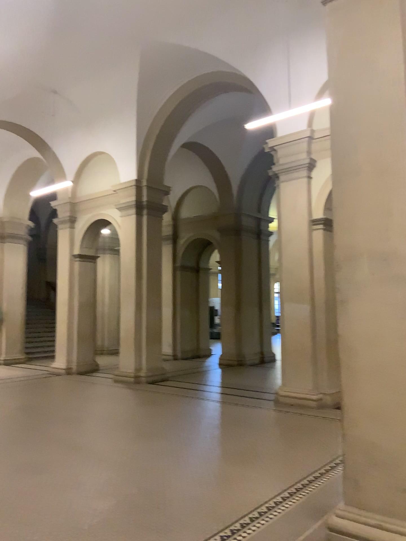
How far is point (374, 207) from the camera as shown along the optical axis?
3.08 meters

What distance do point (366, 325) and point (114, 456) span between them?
315 cm

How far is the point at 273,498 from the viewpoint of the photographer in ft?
12.5

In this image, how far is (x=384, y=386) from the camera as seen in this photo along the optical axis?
2943 millimetres

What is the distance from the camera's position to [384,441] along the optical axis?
2.92m

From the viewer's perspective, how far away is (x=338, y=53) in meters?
3.33

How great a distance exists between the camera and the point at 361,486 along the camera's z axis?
3.01 meters

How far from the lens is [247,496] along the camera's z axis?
3.85 metres

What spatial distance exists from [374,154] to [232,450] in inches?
138

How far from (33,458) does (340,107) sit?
4517mm

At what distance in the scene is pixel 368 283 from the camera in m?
3.08

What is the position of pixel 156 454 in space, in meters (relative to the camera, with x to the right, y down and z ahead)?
(-0.49, 2.06, 4.88)

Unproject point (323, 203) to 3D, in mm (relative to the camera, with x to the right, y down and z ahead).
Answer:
(899, -458, 3334)

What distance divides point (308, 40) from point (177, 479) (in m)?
3.97

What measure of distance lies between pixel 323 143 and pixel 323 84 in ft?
1.49

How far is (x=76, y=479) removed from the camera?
4.24 metres

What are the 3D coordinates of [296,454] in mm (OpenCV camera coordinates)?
(1008, 2038, 4832)
